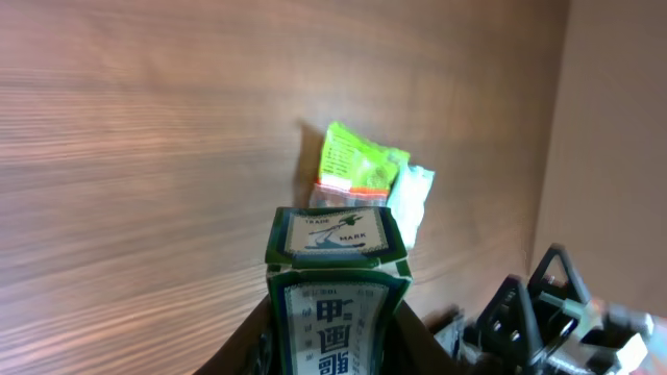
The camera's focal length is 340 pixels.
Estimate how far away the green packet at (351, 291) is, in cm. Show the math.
Physical size: about 3.0 cm
Opposite edges: (269, 291), (405, 291)
Apparent size = 405 - 269 = 136 px
Depth = focal length * physical size / apparent size = 340 * 3.0 / 136 = 7.5 cm
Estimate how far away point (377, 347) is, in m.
0.081
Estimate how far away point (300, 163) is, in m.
0.374
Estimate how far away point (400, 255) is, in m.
0.075
